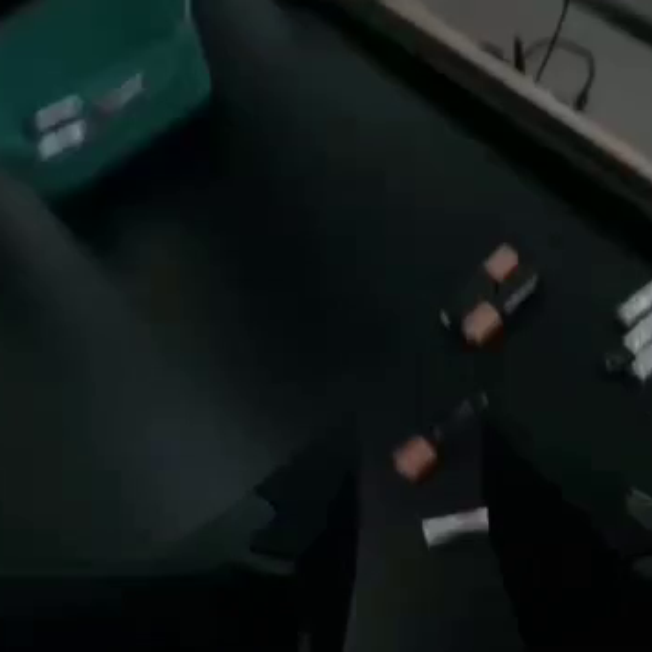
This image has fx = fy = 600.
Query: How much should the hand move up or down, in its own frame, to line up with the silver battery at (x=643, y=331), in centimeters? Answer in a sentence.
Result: You'd move 3.8cm down.
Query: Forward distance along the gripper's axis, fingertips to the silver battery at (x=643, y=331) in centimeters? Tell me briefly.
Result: 15.7cm ahead.
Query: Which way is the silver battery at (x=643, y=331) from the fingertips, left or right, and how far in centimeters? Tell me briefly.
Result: Best guess: 11.7cm to the right.
